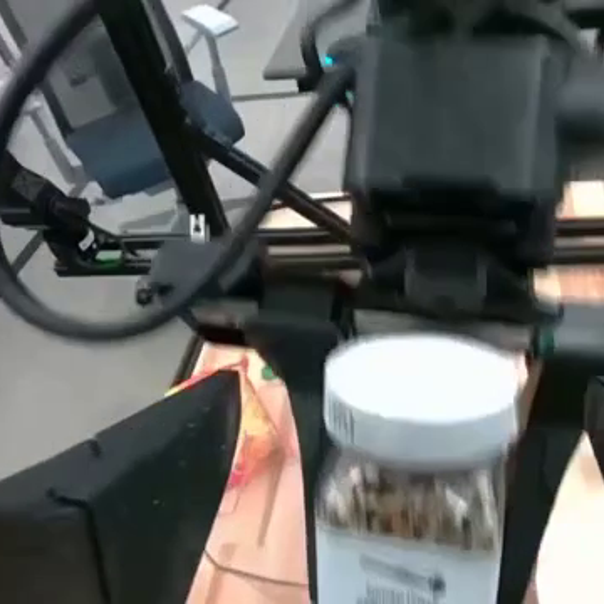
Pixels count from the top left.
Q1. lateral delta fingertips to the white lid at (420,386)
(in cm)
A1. right 0.1 cm

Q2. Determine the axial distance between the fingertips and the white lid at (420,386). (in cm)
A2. approximately 0.9 cm

